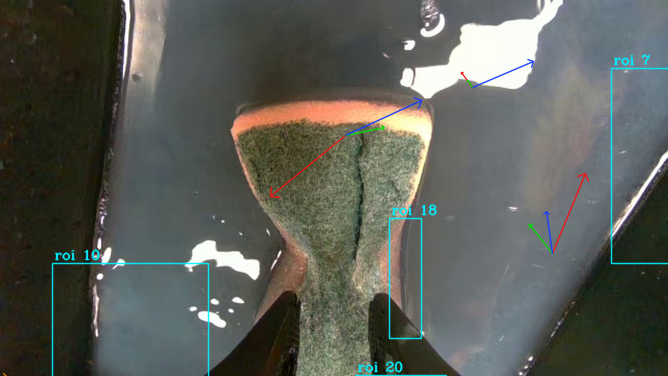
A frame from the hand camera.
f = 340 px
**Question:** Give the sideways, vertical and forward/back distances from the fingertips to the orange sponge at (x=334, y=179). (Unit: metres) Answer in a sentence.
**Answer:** Move the gripper 0.001 m right, 0.037 m up and 0.007 m forward.

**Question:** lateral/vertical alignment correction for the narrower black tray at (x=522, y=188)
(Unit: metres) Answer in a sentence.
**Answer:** Move 0.062 m right and 0.024 m up to align with the narrower black tray at (x=522, y=188).

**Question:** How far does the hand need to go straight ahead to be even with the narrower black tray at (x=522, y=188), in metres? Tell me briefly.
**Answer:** 0.029 m in the pointing direction.

